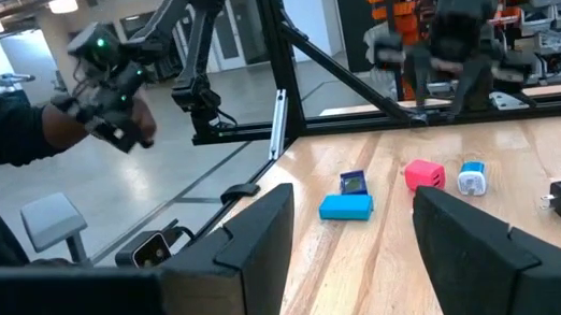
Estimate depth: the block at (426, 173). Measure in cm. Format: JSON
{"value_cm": 43.0}
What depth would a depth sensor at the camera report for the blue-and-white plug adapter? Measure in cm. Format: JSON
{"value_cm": 40.9}
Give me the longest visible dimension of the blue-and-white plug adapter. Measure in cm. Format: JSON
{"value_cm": 4.1}
